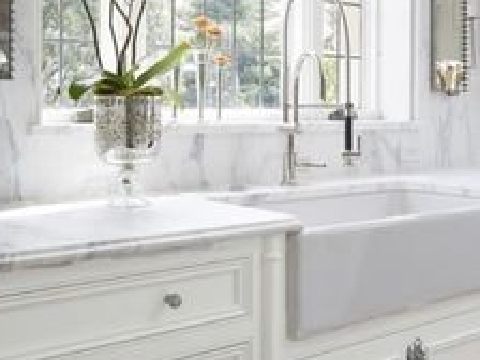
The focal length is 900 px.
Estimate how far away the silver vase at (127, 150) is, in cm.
199.9
